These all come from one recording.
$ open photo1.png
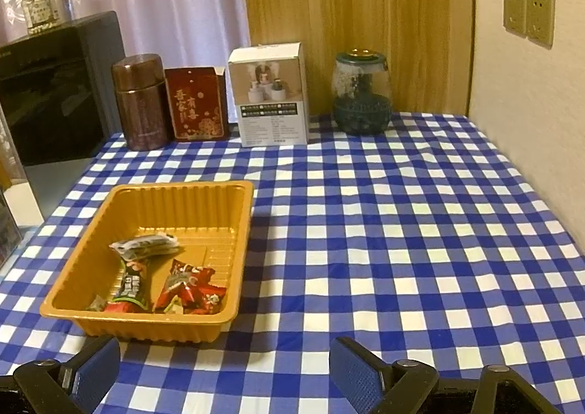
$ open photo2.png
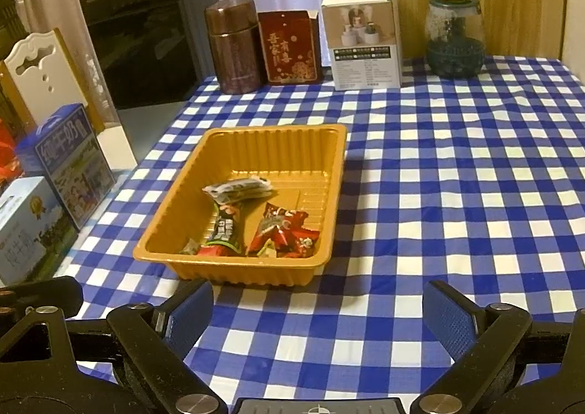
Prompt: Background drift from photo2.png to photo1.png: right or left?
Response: left

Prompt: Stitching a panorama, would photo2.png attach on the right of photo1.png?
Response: no

